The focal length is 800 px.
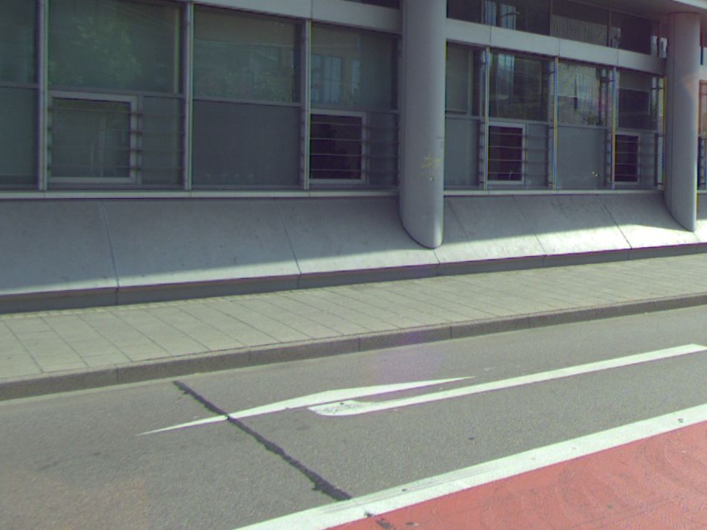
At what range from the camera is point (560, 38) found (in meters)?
12.6

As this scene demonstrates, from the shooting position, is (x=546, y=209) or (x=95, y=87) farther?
(x=546, y=209)

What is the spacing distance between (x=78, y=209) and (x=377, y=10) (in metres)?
4.48

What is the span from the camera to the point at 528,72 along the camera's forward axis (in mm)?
15136

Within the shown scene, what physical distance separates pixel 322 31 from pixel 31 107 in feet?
12.1

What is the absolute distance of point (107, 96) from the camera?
31.3 ft

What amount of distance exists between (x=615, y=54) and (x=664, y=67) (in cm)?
148

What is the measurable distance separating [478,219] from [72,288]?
5.48 m

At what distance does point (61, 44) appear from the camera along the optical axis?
948cm

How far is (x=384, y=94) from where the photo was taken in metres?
11.5

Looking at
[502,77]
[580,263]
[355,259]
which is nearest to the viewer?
[355,259]

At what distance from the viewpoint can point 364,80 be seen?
11388 millimetres

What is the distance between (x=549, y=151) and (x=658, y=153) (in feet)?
10.0

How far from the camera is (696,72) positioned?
534 inches

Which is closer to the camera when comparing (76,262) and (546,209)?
(76,262)

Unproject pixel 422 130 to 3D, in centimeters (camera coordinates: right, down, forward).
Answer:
(92, -172, 1067)

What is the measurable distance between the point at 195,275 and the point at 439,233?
11.0 feet

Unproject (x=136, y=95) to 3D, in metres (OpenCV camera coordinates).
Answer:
(-2.44, -1.89, 9.70)

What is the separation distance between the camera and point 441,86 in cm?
1068

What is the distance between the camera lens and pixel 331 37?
1104cm

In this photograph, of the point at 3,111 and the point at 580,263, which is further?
the point at 580,263

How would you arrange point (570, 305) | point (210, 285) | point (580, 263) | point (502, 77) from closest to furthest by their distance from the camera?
point (570, 305)
point (210, 285)
point (580, 263)
point (502, 77)

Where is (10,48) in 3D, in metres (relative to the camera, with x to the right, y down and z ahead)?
(-3.58, -2.24, 9.22)
